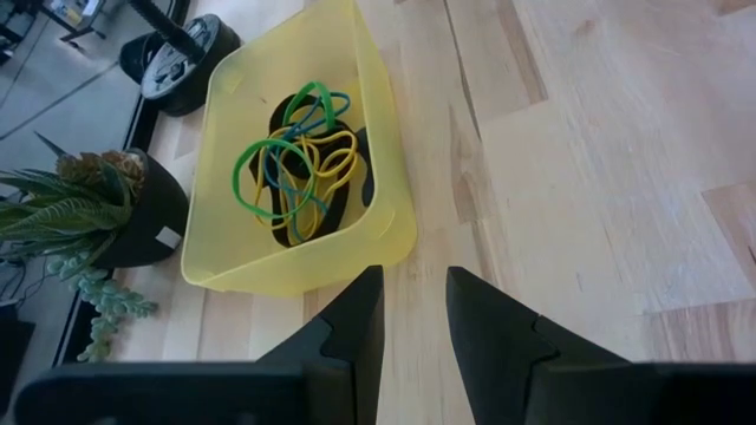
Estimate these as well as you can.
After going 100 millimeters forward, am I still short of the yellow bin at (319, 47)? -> Yes
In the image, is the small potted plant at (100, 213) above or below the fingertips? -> The small potted plant at (100, 213) appears above the fingertips in the image.
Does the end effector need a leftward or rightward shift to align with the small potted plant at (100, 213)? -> left
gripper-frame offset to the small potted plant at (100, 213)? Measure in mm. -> In the end effector's frame, the offset from the fingertips to the small potted plant at (100, 213) is 204 millimeters to the left, 32 millimeters down and 149 millimeters forward.
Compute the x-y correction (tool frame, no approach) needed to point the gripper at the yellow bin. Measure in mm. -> It needs 58 millimeters to the left and 77 millimeters up.
